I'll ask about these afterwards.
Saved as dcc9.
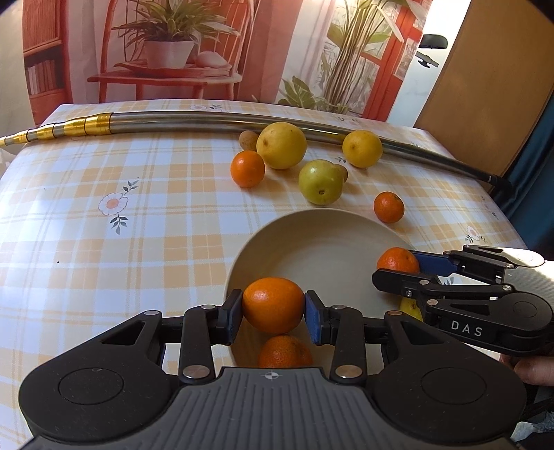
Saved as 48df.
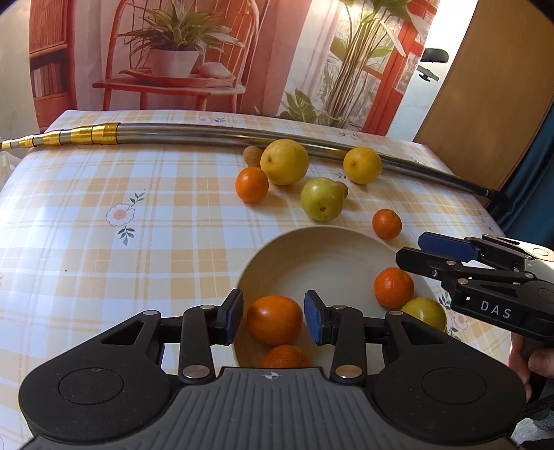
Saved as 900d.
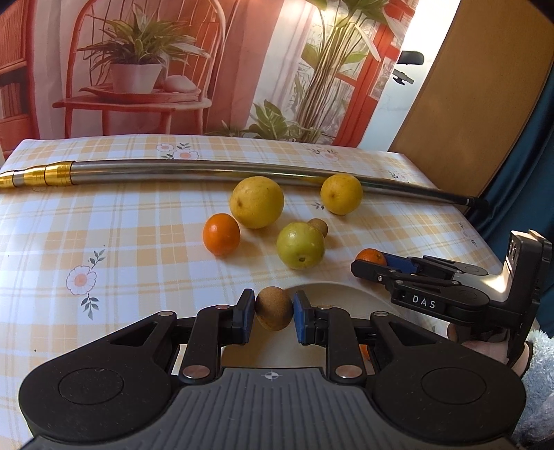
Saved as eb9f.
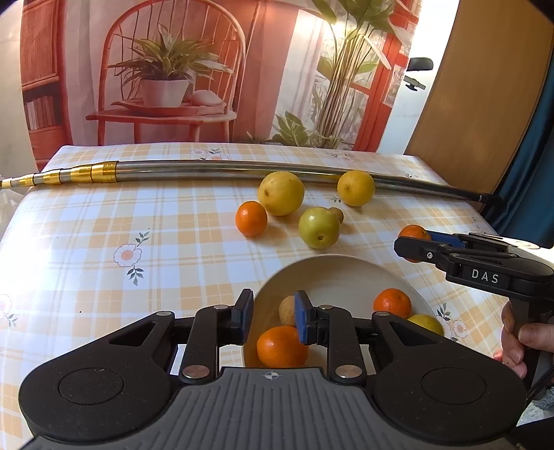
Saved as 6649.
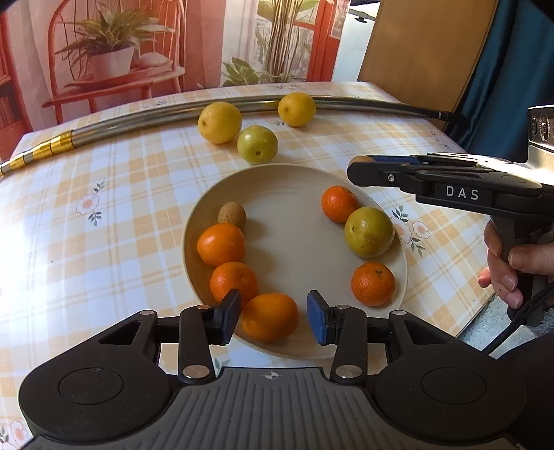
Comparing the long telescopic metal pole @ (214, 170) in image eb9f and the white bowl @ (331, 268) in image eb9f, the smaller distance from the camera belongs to the white bowl.
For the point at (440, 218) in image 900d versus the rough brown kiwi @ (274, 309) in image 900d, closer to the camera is the rough brown kiwi @ (274, 309) in image 900d.
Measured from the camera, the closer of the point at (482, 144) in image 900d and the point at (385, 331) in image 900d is the point at (385, 331) in image 900d.
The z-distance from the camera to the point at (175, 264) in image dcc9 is 19.5 centimeters.
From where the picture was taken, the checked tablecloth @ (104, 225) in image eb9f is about 26.1 centimeters away.
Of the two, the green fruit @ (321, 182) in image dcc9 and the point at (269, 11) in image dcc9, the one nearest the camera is the green fruit @ (321, 182) in image dcc9.
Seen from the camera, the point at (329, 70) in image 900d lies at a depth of 60.9 centimeters.
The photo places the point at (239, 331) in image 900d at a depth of 9.7 centimeters.
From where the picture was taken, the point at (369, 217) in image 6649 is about 21.7 centimeters away.
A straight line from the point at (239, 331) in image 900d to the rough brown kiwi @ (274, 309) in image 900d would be 3.9 centimeters long.
